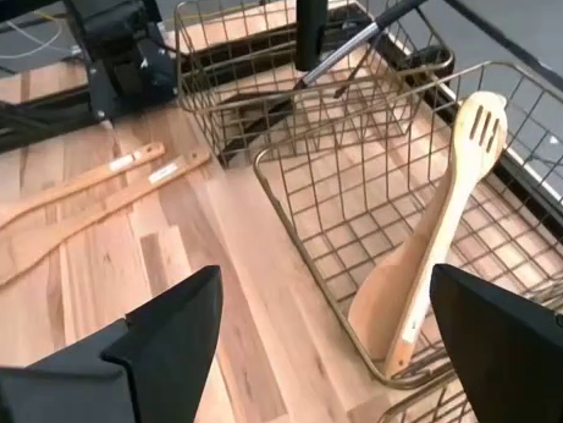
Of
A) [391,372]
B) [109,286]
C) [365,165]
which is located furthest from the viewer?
[365,165]

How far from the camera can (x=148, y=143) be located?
53.4cm

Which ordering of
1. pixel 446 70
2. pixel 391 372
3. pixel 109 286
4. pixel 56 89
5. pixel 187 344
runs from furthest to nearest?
pixel 56 89 → pixel 446 70 → pixel 109 286 → pixel 391 372 → pixel 187 344

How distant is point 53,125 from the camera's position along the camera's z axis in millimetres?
546

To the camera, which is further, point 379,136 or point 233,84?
point 233,84

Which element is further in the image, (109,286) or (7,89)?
(7,89)

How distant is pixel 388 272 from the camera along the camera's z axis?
36.1 centimetres

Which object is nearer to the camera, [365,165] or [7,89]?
[365,165]

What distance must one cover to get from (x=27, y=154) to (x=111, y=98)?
0.440 ft

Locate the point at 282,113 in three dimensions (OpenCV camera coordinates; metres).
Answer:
(0.002, -0.131, 0.527)

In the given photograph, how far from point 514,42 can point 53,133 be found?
2194 mm

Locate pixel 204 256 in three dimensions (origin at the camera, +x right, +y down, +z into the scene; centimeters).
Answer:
(-8.1, 4.8, 42.5)

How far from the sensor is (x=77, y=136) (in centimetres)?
55.4

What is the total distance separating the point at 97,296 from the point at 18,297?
0.08 metres

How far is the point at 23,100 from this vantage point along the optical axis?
2.001 feet

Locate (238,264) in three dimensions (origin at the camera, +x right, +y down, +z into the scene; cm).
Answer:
(-4.4, 5.5, 41.5)

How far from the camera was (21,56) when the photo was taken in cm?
200.0

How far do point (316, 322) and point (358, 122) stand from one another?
27.6cm

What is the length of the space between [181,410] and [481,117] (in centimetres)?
39.5

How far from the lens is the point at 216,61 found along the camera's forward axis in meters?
0.62

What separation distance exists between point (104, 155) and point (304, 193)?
0.896 feet

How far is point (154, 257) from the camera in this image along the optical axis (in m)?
0.43

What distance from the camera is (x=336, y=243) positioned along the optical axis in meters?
0.42
